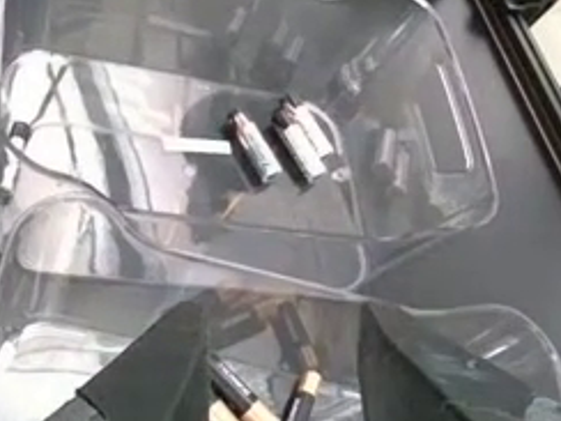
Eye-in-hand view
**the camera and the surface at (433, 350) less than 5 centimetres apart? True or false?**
false

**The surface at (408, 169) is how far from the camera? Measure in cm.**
46.8 centimetres

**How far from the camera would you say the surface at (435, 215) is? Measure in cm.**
43.8 centimetres

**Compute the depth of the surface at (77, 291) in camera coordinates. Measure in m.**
0.340 metres

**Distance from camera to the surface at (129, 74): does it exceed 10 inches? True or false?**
true

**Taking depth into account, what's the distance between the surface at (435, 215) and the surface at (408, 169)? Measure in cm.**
4.2 centimetres

